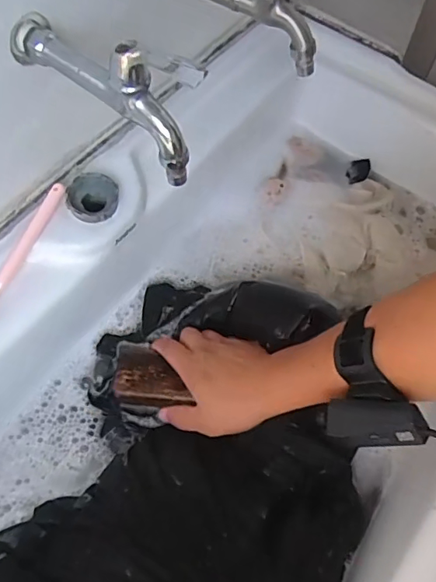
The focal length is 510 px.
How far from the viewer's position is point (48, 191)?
0.52 meters

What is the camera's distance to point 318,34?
68.0 cm

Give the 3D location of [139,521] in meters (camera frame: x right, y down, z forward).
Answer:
(-0.071, 0.208, 0.466)

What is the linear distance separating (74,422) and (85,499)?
8.5 cm

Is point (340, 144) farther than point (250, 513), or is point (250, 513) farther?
point (340, 144)

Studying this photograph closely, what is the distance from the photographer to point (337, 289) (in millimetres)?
638

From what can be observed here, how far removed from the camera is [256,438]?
505 millimetres

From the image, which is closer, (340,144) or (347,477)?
(347,477)

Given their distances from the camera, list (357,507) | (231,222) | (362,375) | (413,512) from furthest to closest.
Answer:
(231,222), (357,507), (413,512), (362,375)

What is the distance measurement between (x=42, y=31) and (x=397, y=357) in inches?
14.37

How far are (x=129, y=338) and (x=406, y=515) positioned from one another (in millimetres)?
329

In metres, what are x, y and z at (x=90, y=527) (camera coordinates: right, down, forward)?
(-0.115, 0.213, 0.466)

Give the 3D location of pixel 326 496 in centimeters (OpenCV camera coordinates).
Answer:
(10.3, 19.6, 49.3)

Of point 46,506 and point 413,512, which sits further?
point 46,506

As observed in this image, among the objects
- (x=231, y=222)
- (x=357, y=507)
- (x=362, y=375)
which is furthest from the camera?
(x=231, y=222)

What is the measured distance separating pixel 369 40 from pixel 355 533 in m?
0.59

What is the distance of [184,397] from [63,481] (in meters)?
0.15

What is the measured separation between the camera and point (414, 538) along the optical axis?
420mm

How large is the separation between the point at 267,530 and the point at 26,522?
232 mm

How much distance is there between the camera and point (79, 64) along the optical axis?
14.99 inches

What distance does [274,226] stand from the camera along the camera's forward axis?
26.33 inches

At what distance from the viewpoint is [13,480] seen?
1.700 ft

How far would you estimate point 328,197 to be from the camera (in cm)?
69.4
